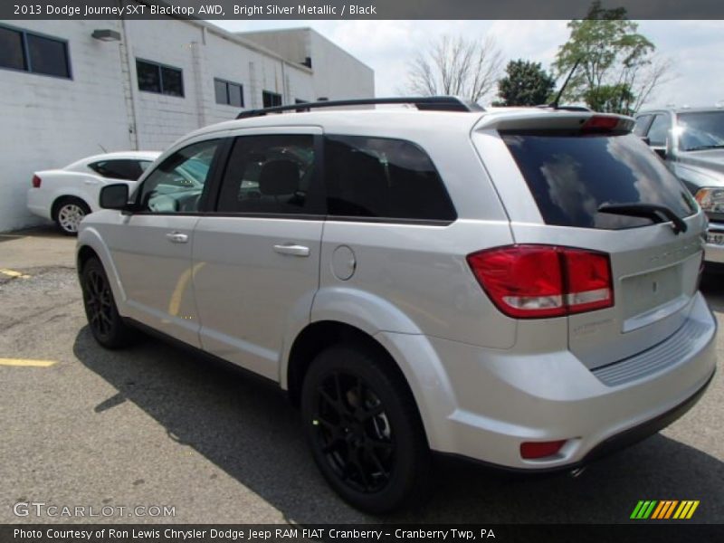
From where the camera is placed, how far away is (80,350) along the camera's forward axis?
4539 millimetres

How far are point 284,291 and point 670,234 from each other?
1.72 m

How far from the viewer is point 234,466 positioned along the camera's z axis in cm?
287

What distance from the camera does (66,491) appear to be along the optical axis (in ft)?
8.72

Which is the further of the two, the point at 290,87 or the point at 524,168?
the point at 290,87

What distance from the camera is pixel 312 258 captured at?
251 cm

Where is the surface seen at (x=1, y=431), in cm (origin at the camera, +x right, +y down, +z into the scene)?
(-214, 95, 324)

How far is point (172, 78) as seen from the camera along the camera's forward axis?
15727 mm

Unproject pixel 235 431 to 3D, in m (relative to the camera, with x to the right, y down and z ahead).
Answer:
(-0.75, 0.95, 3.24)

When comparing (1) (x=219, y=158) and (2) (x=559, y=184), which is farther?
(1) (x=219, y=158)

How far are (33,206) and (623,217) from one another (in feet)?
35.5

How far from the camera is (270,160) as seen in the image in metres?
2.95

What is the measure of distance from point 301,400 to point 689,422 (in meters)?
2.31

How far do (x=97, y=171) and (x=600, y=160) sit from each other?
985cm

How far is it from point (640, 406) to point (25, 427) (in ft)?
10.9

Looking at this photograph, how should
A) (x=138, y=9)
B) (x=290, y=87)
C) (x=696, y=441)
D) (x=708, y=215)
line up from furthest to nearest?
1. (x=290, y=87)
2. (x=138, y=9)
3. (x=708, y=215)
4. (x=696, y=441)

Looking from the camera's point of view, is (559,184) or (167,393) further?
(167,393)

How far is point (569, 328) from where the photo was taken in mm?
1923

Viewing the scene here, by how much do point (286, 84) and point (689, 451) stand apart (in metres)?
23.0

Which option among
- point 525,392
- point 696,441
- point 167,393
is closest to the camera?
point 525,392

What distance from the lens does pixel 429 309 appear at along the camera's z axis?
2.07 meters

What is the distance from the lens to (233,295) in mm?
2986

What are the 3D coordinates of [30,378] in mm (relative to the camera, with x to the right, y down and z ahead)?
(-2431, 786, 4000)
